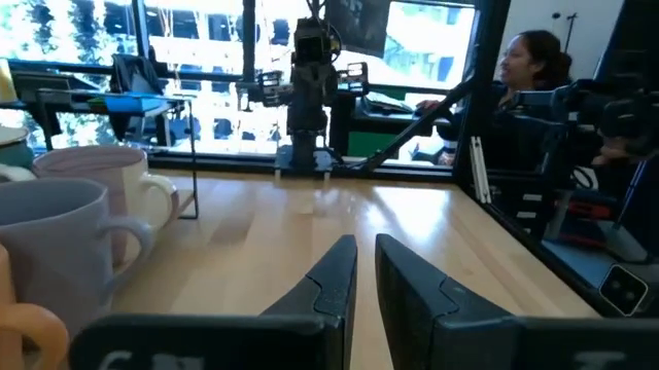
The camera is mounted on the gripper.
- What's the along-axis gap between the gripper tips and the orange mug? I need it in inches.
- 1.3 in.
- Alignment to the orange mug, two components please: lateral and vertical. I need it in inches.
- Left by 6.2 in, then down by 2.3 in.
